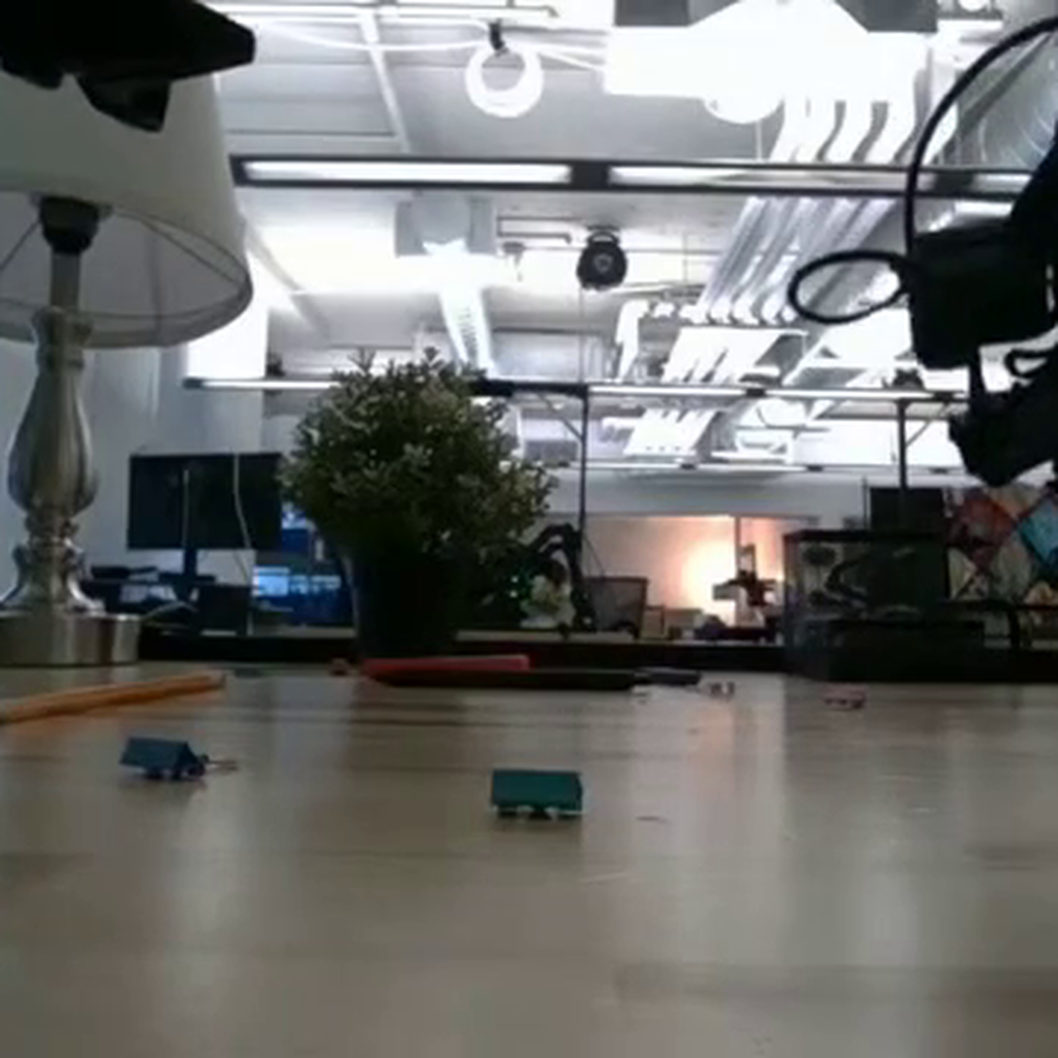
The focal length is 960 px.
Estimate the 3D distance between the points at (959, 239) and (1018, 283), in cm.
5.1
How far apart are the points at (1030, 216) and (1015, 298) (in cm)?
4.2
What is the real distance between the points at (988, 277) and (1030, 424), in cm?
11.8
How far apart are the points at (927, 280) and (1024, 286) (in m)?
0.05
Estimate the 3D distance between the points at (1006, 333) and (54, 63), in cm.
46.4
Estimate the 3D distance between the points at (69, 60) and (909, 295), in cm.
41.7
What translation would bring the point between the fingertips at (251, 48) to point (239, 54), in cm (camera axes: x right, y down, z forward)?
-0.4, 0.4, -0.4
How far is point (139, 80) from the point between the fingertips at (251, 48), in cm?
5.1
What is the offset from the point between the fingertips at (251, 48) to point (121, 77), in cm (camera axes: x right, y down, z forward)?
-5.6, 0.7, 0.9
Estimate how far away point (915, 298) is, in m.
0.52
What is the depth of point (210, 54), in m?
0.38
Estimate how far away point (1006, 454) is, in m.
0.50
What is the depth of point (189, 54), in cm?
38.0
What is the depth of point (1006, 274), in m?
0.50
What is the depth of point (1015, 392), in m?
0.49
